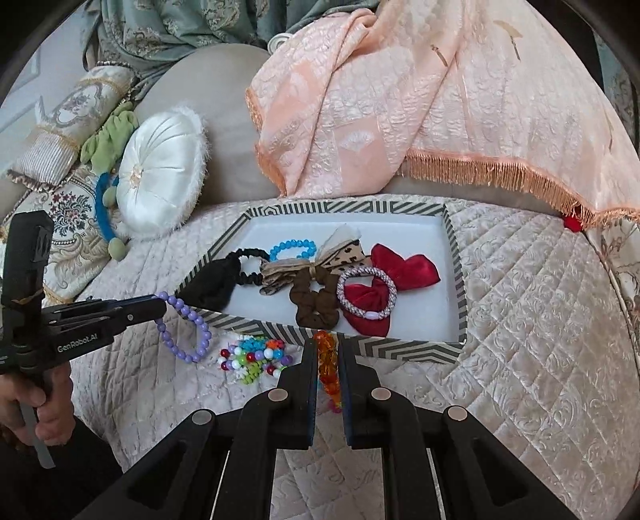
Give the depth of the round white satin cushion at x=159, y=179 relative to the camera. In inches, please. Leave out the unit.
18.2
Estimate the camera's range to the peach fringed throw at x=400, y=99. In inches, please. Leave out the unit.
12.1
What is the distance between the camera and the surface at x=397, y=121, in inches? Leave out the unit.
12.8
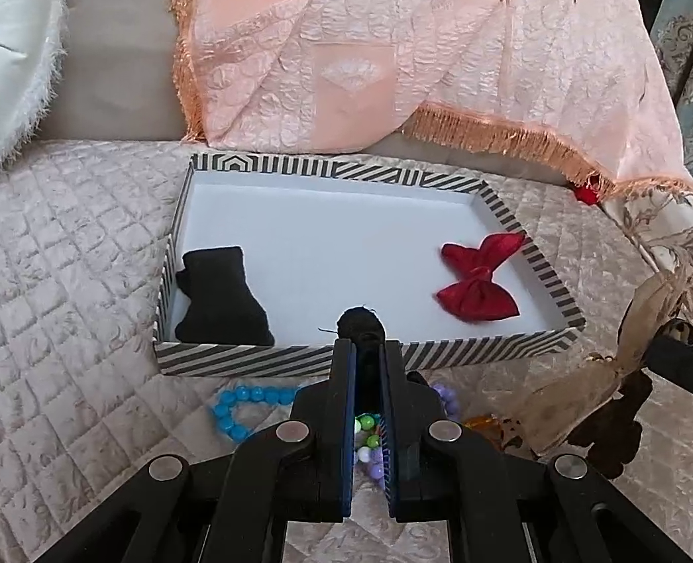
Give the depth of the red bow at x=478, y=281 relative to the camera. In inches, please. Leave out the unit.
13.4
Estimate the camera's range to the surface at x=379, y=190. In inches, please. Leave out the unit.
17.1
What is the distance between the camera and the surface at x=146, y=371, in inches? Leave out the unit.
9.3
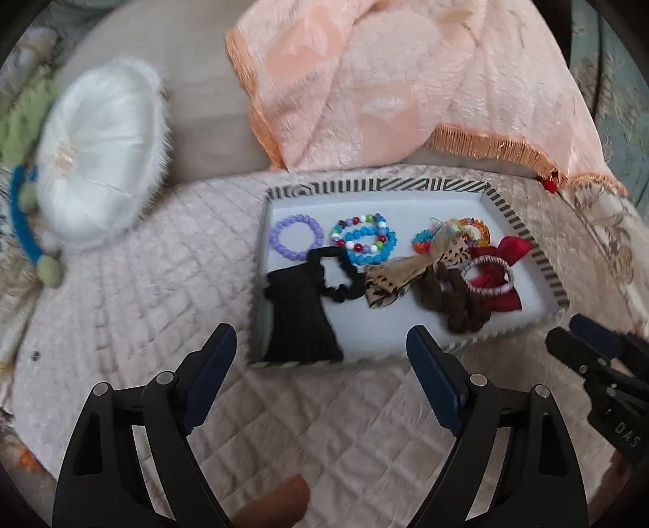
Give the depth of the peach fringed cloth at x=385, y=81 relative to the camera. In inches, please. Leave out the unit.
12.1
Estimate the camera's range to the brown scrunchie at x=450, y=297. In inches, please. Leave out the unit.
8.1
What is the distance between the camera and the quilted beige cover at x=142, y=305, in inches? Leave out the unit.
9.7
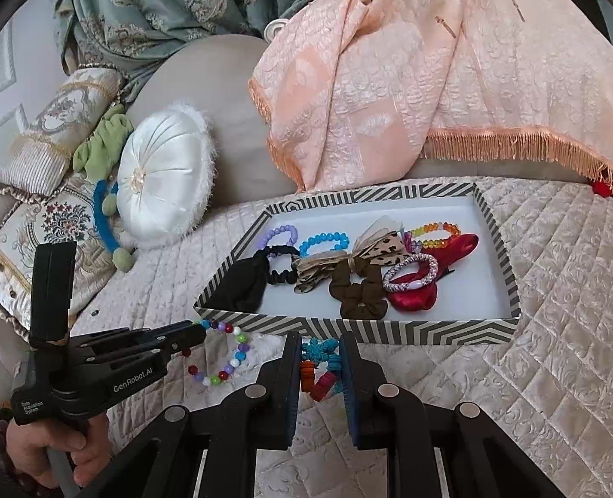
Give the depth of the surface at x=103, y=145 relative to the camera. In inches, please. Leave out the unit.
25.9
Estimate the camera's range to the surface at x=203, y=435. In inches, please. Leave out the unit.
2.3
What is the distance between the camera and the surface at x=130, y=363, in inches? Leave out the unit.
5.0
